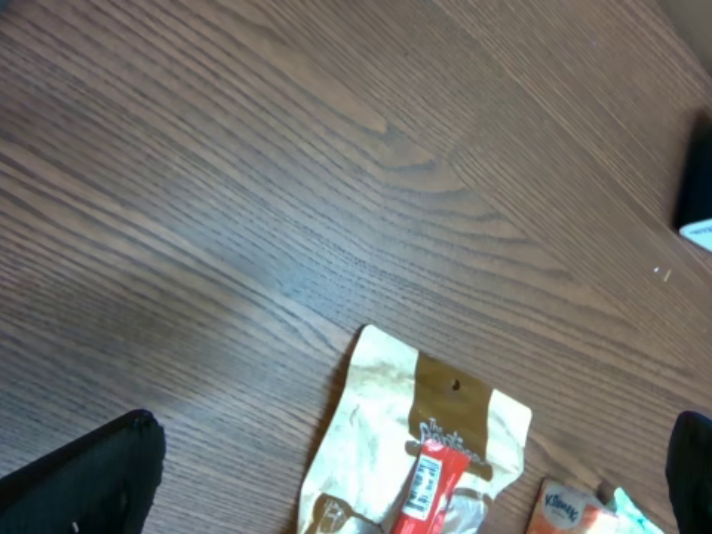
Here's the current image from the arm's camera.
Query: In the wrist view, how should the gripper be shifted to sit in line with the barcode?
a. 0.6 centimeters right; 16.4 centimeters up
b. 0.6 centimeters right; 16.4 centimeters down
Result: b
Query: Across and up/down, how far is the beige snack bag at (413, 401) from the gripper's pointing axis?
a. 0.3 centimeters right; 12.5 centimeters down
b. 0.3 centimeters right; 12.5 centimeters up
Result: a
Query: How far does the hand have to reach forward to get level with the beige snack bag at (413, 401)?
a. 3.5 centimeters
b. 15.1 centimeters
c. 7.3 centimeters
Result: b
